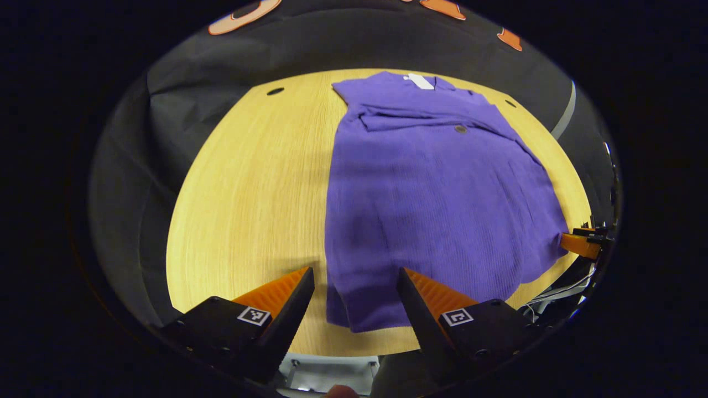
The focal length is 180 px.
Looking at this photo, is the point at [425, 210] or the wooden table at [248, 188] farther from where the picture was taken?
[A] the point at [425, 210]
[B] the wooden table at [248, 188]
B
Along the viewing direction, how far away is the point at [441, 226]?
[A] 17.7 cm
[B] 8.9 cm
A
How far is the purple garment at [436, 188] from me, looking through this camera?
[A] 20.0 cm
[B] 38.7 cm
A
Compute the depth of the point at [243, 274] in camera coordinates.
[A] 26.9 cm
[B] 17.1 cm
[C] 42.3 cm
B
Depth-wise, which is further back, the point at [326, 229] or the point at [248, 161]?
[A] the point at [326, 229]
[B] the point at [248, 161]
B
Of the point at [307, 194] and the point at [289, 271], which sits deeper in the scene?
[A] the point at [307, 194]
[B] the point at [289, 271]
A
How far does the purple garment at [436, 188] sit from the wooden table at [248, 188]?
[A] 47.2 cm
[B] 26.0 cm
B
